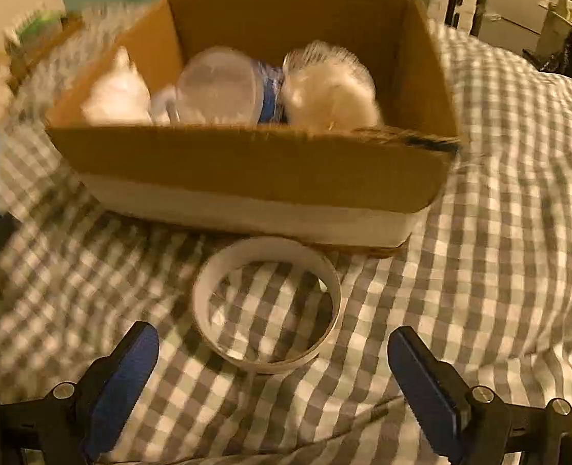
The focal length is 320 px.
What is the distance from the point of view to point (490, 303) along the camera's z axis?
0.158 metres

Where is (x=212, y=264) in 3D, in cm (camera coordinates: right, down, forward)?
(-4.4, 1.9, 18.5)

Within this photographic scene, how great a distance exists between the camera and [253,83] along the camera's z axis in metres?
0.166

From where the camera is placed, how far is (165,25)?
0.717 feet

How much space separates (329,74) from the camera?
0.504 ft

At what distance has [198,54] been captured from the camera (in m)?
0.258

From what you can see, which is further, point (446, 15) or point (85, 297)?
point (446, 15)

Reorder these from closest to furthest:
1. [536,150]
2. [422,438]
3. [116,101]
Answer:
[422,438]
[116,101]
[536,150]

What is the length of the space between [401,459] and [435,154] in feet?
0.418

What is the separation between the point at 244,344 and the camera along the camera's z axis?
181 mm

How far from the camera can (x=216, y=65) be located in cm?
16.7

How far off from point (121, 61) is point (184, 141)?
110mm

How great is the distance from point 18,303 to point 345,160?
0.260 meters

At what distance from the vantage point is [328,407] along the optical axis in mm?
148

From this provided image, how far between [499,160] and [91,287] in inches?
12.82

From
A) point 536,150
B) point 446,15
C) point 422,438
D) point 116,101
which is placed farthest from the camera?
point 446,15

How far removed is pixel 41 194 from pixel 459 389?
326mm

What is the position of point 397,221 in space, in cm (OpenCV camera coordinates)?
(5.8, -0.6, 15.6)

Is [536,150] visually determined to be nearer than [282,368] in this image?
No

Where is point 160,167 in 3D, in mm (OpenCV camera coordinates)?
(-63, -33, 147)

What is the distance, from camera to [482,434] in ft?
0.169

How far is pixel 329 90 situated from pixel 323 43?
0.399 feet
